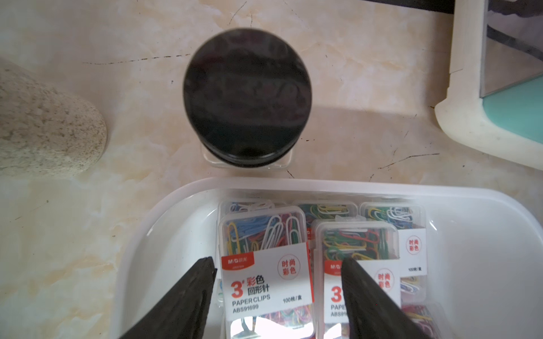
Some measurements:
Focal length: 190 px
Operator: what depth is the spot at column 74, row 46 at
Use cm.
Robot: About 15 cm from the camera.
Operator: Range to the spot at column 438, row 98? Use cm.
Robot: Estimated at 18 cm.
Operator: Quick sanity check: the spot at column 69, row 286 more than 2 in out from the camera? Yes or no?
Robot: Yes.
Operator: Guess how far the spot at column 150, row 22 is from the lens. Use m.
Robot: 0.16 m from the camera.
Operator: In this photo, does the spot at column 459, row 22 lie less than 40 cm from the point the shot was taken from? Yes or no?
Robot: Yes.
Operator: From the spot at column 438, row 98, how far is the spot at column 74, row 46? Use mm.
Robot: The distance is about 323 mm.
